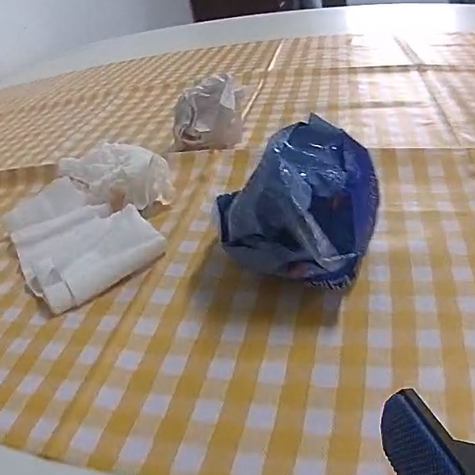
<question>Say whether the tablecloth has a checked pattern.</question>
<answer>Yes, it does.</answer>
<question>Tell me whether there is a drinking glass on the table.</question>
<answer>No, there isn't.</answer>
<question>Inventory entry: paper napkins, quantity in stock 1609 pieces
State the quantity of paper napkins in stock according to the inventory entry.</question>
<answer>The entry lists 1609 pieces in stock.</answer>
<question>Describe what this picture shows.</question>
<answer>A crumpled blue plastic bag and some folded and crumpled white tissues or papers lie on a table with a yellow-and-white checked cloth, with part of a dark gripper at the lower right.</answer>
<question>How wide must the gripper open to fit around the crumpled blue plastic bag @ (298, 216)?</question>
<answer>6.1 cm</answer>
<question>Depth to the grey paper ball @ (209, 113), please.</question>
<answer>38.7 cm</answer>
